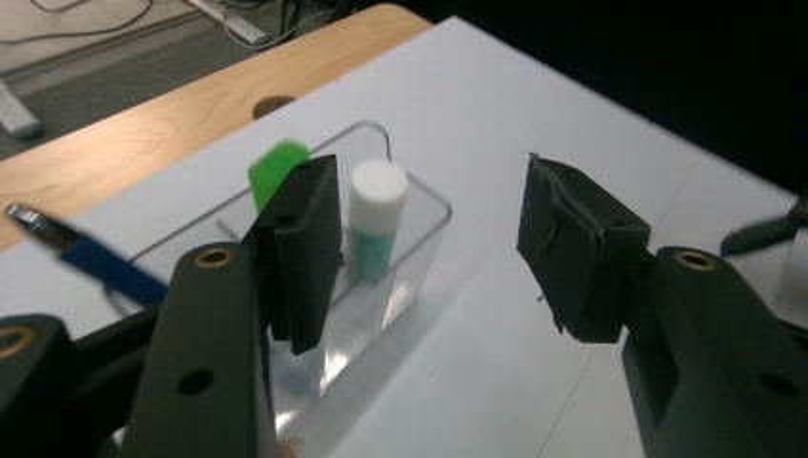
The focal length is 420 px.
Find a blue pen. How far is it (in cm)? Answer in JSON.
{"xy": [96, 262], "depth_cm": 12.4}
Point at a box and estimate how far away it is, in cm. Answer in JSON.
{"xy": [420, 224], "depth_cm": 20.2}
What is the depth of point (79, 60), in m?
1.314
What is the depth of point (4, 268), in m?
0.234
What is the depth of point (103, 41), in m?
1.390
